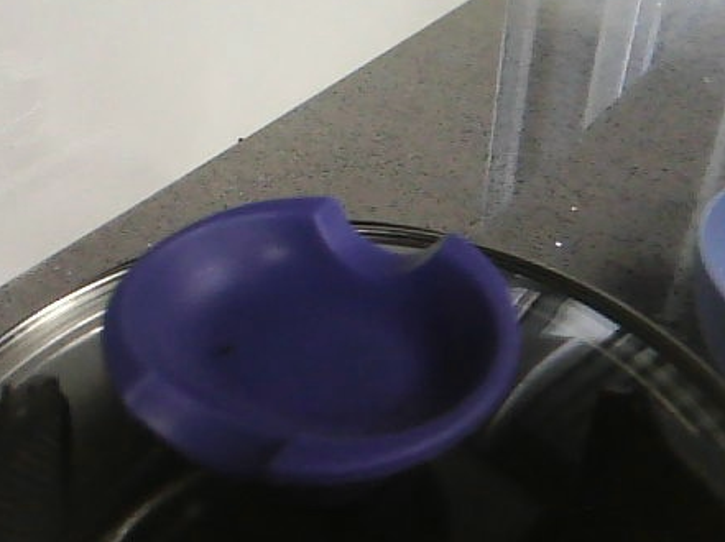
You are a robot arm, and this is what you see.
The TCP must translate sideways to align with the periwinkle-blue bowl at pixel (293,352), by 0.6 cm left.
Measured along the approach axis, the fingertips are short of the periwinkle-blue bowl at pixel (293,352) by 2.7 cm.
